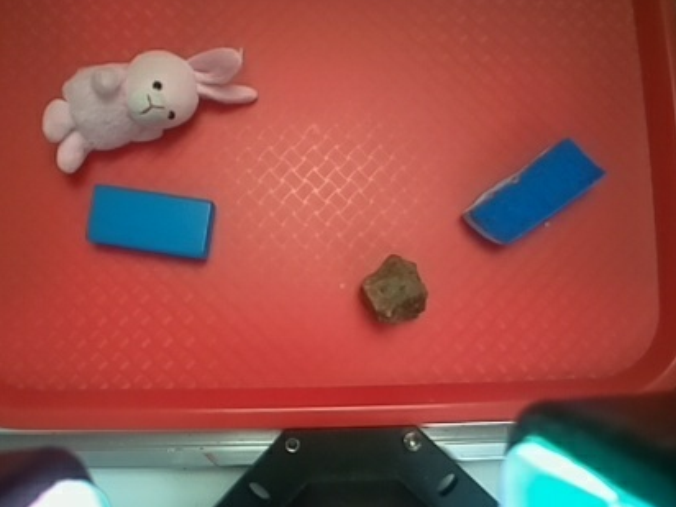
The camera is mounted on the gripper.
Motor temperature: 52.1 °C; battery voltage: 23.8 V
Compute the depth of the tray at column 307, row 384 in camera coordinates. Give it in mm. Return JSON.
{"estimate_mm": 278}
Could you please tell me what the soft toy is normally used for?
It is normally used for children to play with or cuddle.
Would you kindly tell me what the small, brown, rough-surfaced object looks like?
It looks like a small, rough lump, perhaps a rock.
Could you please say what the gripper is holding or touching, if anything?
Nothing that I can see.
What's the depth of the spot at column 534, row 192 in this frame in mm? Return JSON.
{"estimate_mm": 285}
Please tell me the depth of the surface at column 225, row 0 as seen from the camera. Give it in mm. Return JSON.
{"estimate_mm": 298}
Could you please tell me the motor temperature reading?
The motor temperature is 52.1 °C.
